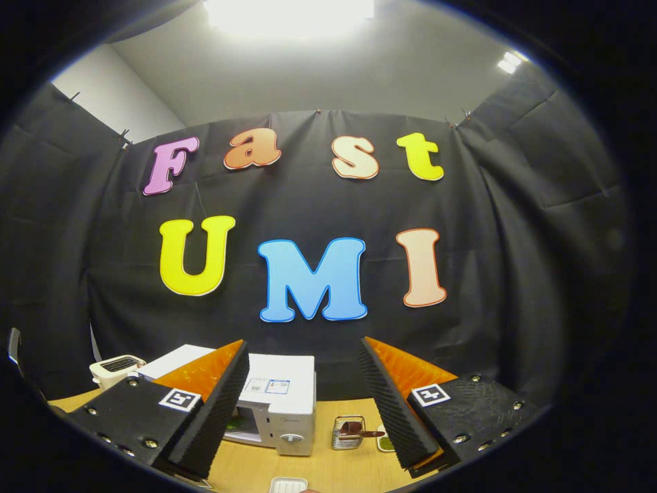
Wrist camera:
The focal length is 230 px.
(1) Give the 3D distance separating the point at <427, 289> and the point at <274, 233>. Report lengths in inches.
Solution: 23.5 inches
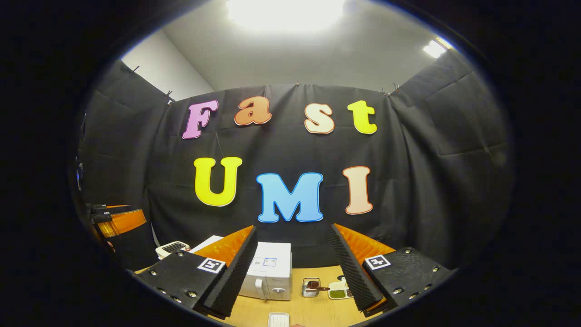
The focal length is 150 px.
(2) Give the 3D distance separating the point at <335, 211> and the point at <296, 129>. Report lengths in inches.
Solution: 22.8 inches
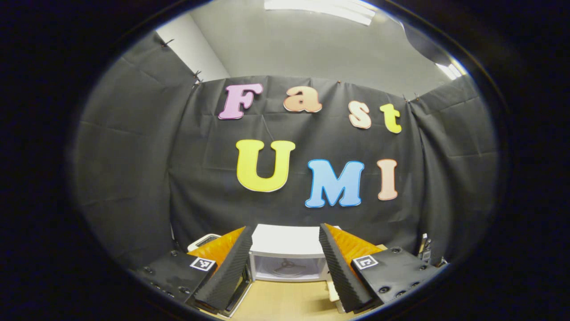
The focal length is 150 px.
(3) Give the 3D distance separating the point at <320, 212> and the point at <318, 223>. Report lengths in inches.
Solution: 2.9 inches
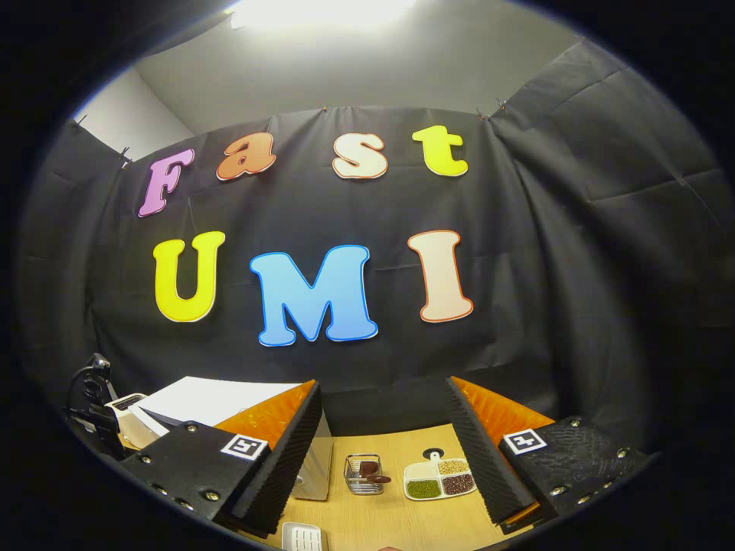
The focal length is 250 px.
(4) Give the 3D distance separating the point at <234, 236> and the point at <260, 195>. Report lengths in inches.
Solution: 6.7 inches
